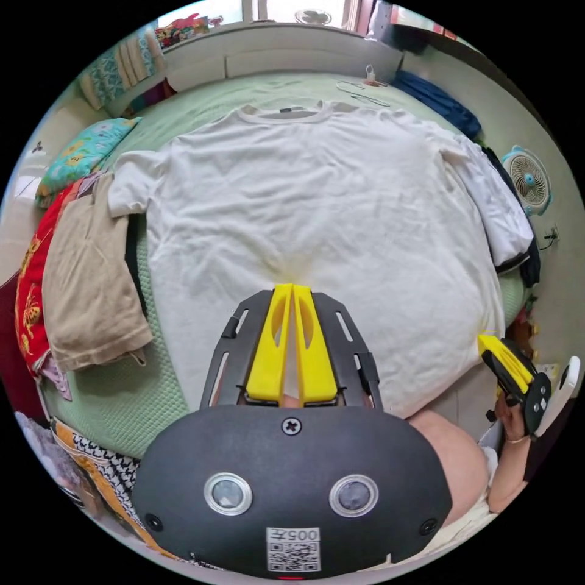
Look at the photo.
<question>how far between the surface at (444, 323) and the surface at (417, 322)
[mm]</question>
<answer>Roughly 60 millimeters.</answer>
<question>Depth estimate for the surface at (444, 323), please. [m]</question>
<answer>Roughly 0.200 meters.</answer>
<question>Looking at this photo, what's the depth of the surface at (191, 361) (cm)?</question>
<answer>Roughly 18.7 centimeters.</answer>
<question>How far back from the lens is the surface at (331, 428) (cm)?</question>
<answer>Roughly 4.5 centimeters.</answer>
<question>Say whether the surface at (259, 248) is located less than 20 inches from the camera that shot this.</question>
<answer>Yes.</answer>
